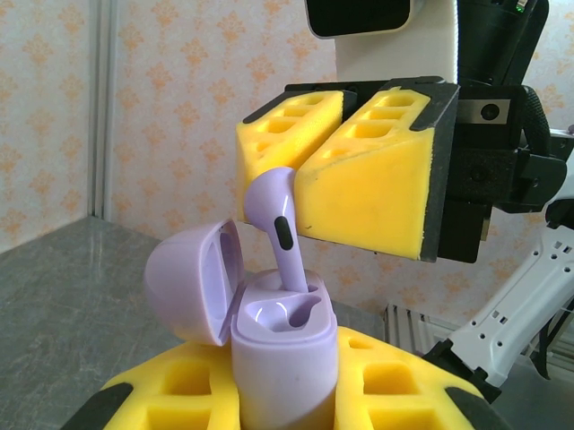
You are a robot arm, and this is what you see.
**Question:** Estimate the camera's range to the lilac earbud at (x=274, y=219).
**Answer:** About 7.8 cm.

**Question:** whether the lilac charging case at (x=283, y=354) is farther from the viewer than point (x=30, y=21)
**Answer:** No.

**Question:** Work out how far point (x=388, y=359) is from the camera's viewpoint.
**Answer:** About 7.0 cm.

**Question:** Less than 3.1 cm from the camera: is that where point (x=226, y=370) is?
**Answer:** No.

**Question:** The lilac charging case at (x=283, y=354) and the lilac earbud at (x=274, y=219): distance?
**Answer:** About 3.0 cm.

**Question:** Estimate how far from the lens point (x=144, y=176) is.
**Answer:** About 81.7 cm.

